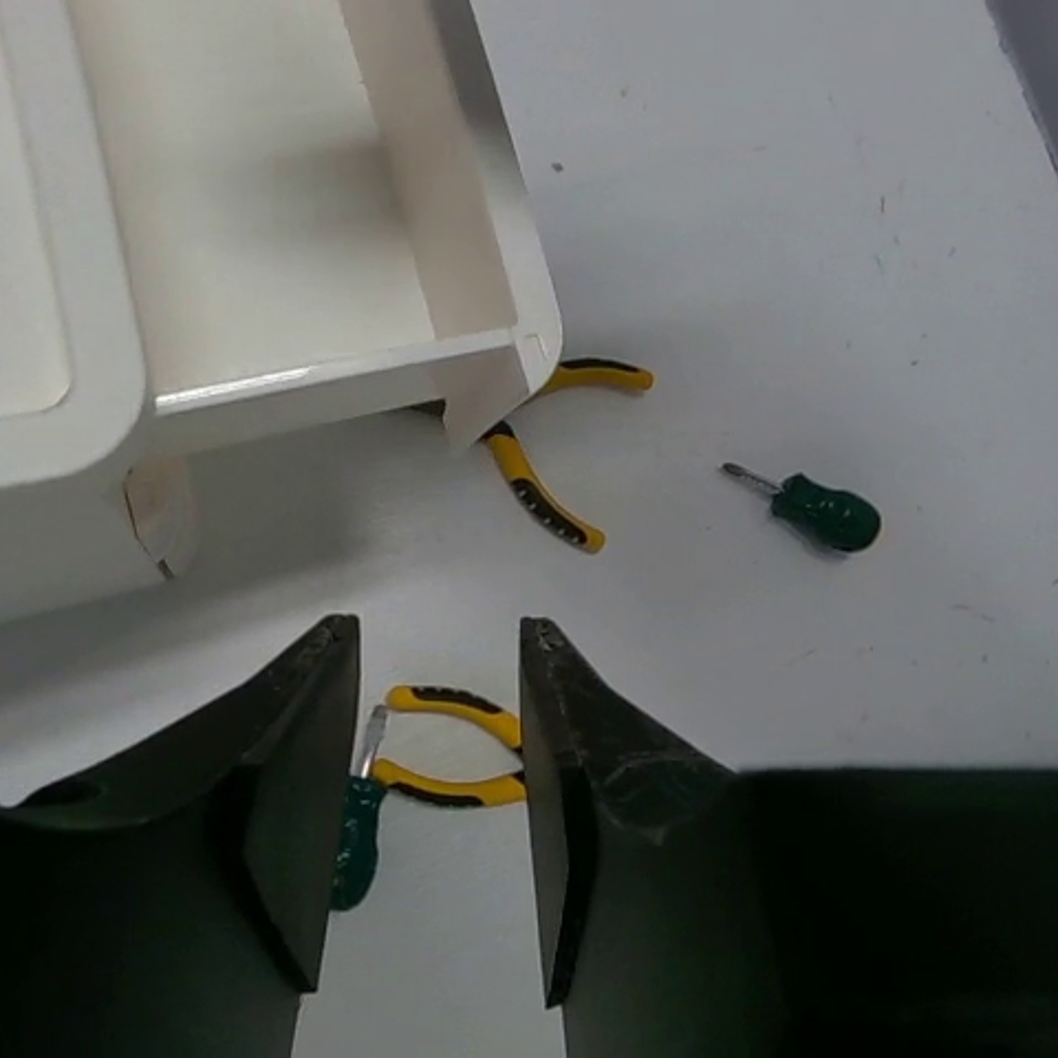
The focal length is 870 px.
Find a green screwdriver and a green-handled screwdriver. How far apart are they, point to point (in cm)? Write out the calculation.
Green screwdriver: at (834, 519), depth ≈ 49.9 cm
Green-handled screwdriver: at (355, 869), depth ≈ 40.4 cm
Offset in the image plane ≈ 31.2 cm
Depth offset = 49.9 - 40.4 = 9.5 cm
Distance = sqrt(offset in the image plane^2 + depth offset^2) = sqrt(31.2^2 + 9.5^2) = 32.6 cm
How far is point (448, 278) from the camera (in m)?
0.285
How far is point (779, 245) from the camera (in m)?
0.551
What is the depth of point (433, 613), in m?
0.456
